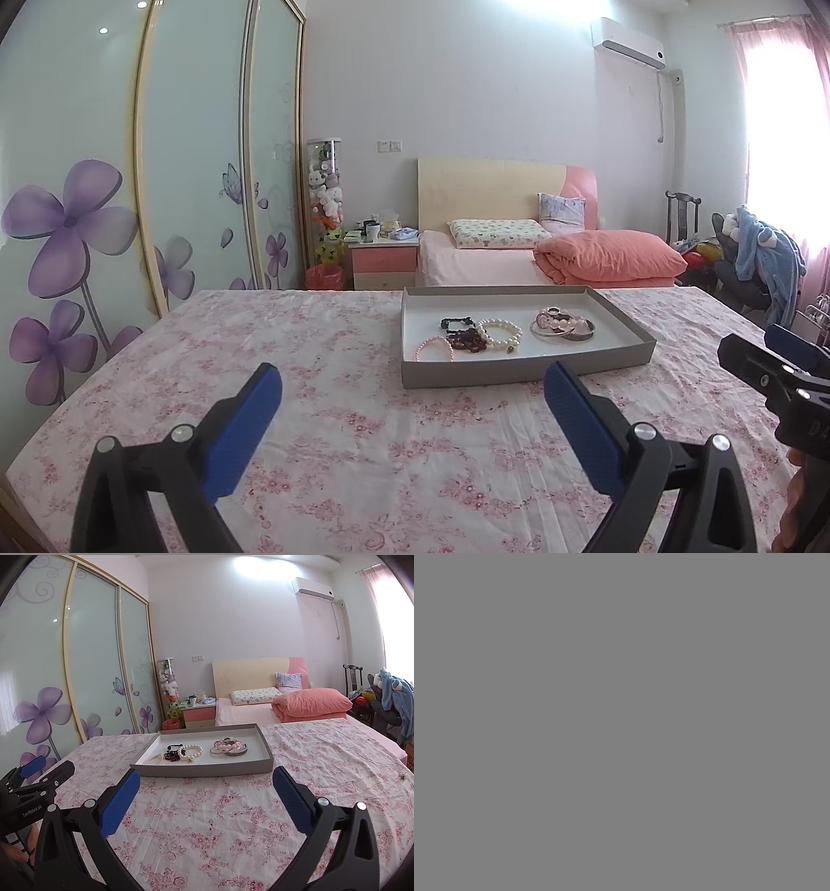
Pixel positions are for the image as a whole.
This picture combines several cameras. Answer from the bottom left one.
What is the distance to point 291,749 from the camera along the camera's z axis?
36.2 centimetres

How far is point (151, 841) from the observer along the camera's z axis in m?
0.180

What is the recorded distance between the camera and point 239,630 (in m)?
2.039

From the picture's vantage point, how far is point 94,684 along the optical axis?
1.097m

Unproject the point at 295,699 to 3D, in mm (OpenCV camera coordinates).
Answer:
(726, -187, 1148)

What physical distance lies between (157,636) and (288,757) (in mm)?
2506

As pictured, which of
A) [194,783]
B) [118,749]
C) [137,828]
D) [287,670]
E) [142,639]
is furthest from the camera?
[287,670]

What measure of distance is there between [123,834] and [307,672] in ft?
8.838

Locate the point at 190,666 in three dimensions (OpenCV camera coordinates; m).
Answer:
(-0.245, -0.836, 2.289)

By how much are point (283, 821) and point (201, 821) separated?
0.128 m

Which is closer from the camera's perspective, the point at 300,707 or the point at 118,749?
the point at 118,749

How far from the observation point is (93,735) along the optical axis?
1059mm

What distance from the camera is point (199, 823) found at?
21.3 cm

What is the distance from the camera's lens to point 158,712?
93.58 inches

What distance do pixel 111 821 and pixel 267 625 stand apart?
2626mm

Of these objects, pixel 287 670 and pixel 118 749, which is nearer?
pixel 118 749

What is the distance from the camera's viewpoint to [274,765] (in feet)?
1.058
